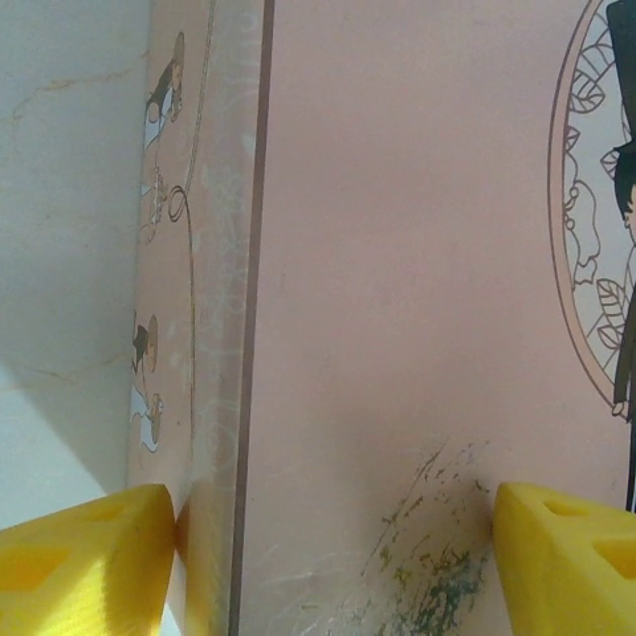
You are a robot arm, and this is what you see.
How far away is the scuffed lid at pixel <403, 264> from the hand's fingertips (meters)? About 0.046 meters straight-line.
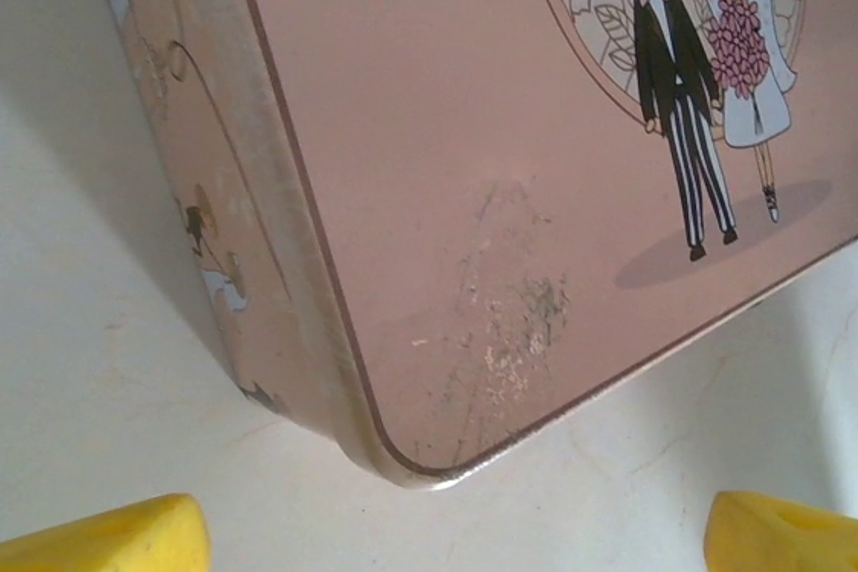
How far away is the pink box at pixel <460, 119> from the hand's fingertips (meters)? About 0.069 meters straight-line.
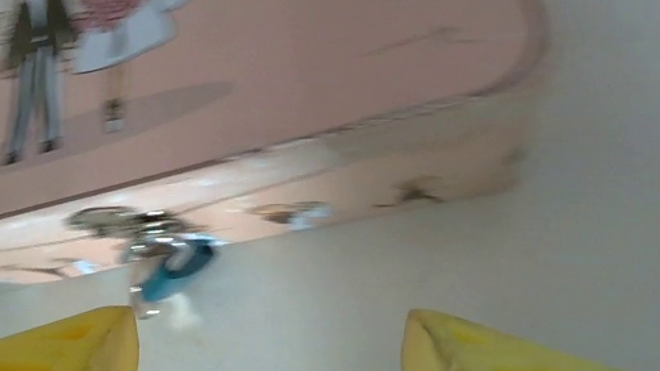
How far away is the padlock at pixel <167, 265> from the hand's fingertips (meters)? About 0.107 meters straight-line.
